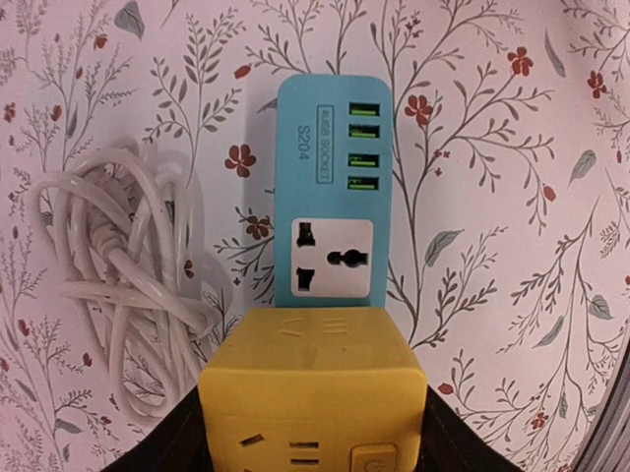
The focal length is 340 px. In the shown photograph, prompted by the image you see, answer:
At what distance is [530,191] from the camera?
161 millimetres

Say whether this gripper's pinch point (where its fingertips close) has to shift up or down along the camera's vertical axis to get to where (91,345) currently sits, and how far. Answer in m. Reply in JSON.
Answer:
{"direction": "down", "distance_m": 0.028}

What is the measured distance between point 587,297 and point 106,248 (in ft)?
0.901

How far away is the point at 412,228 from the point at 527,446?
20.5 cm

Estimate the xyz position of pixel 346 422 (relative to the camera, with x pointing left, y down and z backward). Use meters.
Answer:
(-0.009, 0.049, -0.075)

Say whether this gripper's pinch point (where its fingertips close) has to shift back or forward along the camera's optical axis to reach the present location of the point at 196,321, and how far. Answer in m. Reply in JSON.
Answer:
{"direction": "forward", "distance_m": 0.049}

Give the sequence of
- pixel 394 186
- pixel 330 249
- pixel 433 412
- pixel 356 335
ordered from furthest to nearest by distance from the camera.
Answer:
1. pixel 394 186
2. pixel 330 249
3. pixel 356 335
4. pixel 433 412

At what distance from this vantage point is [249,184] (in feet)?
0.557

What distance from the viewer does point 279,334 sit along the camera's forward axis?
0.337 ft

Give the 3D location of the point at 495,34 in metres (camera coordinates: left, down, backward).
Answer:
(-0.104, -0.112, -0.149)

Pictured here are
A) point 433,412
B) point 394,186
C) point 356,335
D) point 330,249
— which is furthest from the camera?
point 394,186

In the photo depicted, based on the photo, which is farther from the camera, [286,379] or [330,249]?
[330,249]

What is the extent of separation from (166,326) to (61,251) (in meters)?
0.078

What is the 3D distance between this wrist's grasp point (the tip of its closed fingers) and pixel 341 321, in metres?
0.034

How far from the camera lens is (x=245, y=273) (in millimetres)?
177

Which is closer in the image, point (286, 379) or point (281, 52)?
point (286, 379)

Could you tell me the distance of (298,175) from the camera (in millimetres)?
137

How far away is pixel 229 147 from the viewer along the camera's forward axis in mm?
168

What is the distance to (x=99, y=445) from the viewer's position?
0.688ft

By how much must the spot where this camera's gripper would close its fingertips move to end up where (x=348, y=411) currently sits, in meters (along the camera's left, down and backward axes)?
(-0.009, -0.007, 0.017)

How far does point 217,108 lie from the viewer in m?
0.165

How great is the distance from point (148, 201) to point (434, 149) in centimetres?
14.0

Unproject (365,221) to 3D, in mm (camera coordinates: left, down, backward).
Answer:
(-22, -4, -139)

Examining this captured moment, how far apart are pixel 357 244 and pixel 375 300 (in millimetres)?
27

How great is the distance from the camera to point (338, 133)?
5.27 inches

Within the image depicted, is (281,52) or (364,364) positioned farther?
(281,52)

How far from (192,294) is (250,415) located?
0.117 metres
